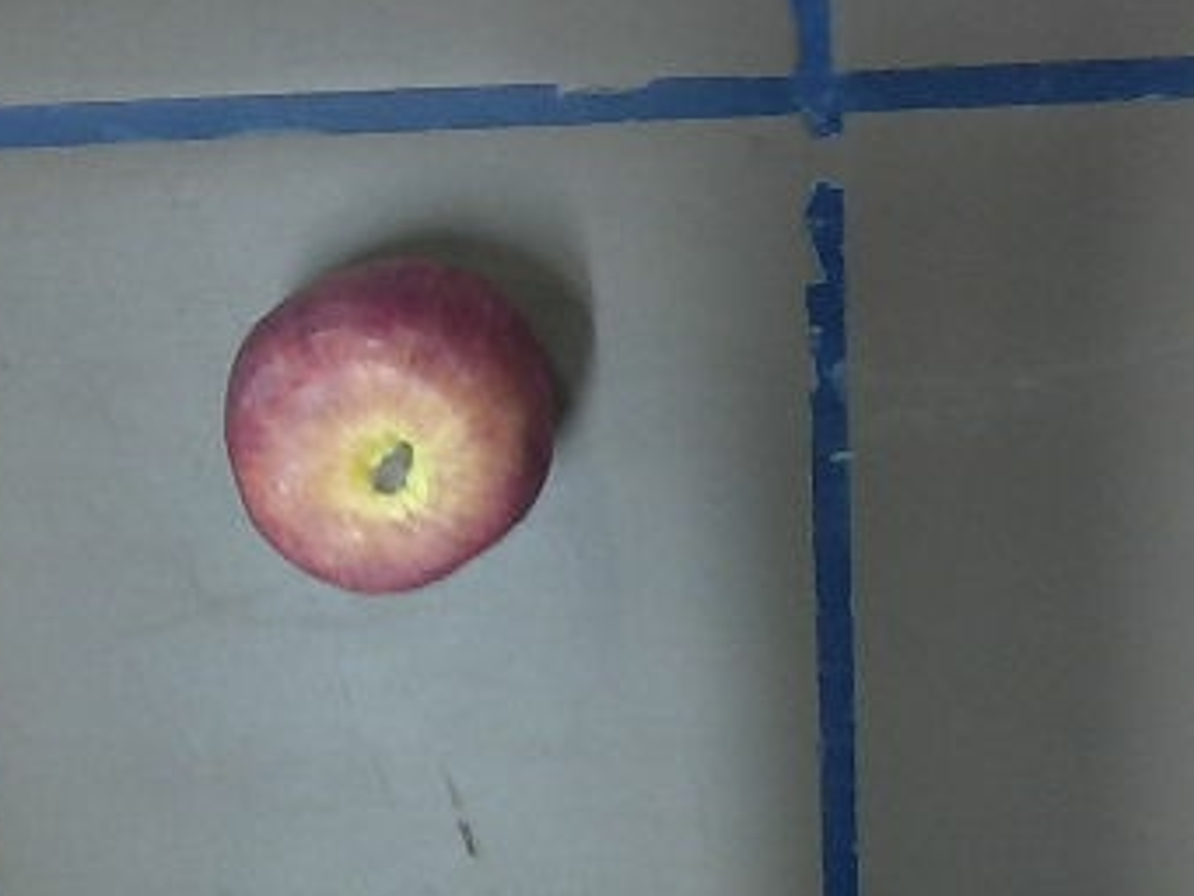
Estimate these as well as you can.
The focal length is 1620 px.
how wide the red apple located at (390, 400) is? A grasp on the red apple located at (390, 400) requires a jaw opening of about 0.075 metres.
Can you tell how far the red apple located at (390, 400) is from the camera? The picture puts the red apple located at (390, 400) at a depth of 0.349 metres.
